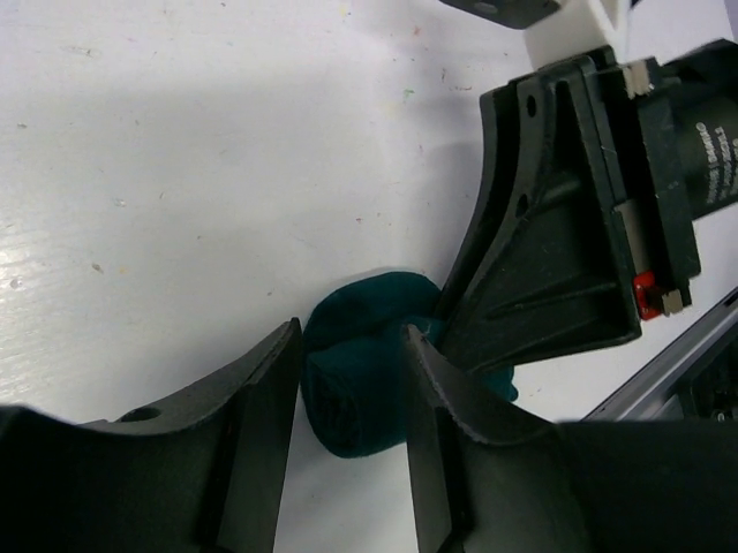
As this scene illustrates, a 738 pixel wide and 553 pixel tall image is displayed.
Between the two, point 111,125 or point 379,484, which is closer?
point 111,125

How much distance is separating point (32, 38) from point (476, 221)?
175 mm

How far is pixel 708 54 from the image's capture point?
164 millimetres

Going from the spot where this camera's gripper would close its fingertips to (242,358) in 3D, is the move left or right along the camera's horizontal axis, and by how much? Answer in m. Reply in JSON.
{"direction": "left", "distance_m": 0.024}

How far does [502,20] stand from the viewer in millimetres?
183

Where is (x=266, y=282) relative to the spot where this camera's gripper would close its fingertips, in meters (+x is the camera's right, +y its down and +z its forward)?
(-0.035, -0.016, 0.034)

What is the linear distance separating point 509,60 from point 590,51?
154 mm

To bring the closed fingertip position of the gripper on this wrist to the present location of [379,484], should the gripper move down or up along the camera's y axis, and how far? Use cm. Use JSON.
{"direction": "down", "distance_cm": 7.4}

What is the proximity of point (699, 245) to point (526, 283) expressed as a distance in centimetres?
34.1

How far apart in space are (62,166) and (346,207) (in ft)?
0.360

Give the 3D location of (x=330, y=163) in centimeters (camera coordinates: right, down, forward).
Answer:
(-1.7, -5.3, 20.6)

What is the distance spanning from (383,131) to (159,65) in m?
0.103

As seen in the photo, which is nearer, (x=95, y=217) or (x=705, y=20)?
(x=95, y=217)

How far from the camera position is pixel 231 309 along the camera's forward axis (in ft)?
0.573

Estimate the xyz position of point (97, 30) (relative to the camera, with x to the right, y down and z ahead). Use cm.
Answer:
(-9.7, -9.0, 16.0)

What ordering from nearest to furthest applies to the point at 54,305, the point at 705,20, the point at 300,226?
the point at 54,305, the point at 300,226, the point at 705,20

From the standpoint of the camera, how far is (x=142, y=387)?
155 mm

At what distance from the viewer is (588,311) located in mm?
173

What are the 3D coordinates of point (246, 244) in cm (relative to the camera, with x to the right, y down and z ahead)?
(-4.8, -1.4, 18.1)

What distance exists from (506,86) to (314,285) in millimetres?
113

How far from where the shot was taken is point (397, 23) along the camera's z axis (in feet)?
0.783

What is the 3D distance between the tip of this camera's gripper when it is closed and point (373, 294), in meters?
0.052

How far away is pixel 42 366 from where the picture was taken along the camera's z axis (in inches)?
5.54

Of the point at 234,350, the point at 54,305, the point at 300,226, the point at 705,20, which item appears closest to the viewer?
the point at 54,305

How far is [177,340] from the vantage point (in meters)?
0.163

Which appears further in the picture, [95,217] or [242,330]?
[242,330]

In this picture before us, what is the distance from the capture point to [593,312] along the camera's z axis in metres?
0.173
